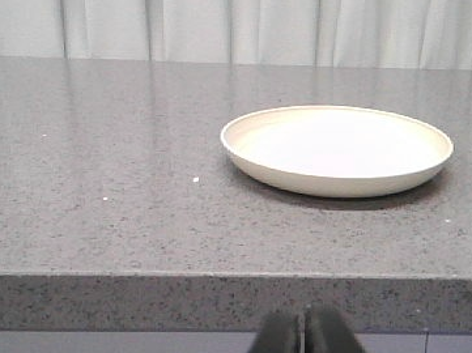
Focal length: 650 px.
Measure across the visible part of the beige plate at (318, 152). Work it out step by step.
Physical size ~ 18.5 cm
Edge pixels: (225, 152), (453, 152)
Size in pixels = 453 - 225 = 228 px
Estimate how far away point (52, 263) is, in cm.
39.6
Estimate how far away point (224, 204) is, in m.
0.486
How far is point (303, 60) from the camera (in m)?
0.990
